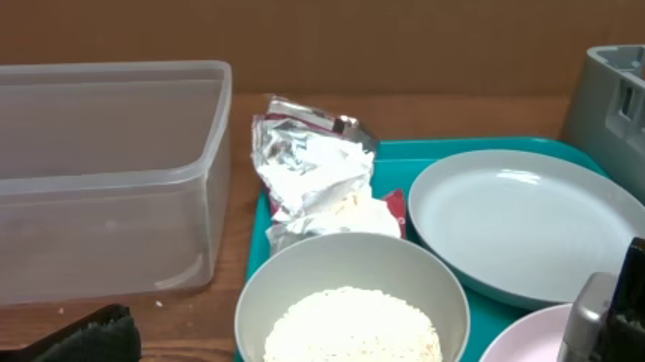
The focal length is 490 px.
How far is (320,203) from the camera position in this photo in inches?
13.57

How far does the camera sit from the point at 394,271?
29.8 cm

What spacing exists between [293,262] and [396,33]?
0.378 metres

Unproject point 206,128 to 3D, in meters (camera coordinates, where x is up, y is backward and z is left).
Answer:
(0.047, -0.439, 0.100)

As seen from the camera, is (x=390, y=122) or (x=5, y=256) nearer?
(x=5, y=256)

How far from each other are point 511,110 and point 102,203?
1.513ft

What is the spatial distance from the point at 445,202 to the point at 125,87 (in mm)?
283

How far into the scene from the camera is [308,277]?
302 mm

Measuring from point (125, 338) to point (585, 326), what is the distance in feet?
0.400

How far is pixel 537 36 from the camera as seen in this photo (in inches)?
22.42

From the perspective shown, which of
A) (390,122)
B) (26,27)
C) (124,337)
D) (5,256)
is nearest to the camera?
(124,337)

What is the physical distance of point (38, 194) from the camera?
269 mm

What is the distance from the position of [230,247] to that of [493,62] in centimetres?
40.7

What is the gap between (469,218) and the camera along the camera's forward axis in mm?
386

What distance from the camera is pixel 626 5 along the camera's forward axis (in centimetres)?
54.4

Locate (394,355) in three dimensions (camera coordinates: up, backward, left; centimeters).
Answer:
(-9.4, -26.4, -4.0)

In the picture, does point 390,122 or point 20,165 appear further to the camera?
point 390,122

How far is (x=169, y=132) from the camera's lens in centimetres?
44.1

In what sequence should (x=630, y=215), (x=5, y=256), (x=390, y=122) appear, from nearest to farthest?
(x=5, y=256), (x=630, y=215), (x=390, y=122)

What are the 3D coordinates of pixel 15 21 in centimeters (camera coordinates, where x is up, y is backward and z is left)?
(19.1, -60.9, 36.3)

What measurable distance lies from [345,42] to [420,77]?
104 mm

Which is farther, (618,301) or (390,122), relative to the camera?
(390,122)

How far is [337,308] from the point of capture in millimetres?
297
